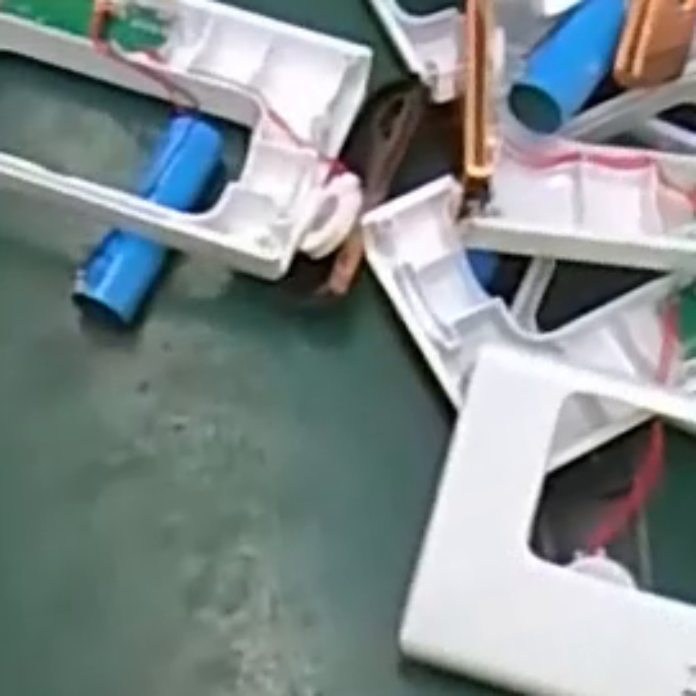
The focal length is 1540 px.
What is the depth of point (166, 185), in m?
0.344
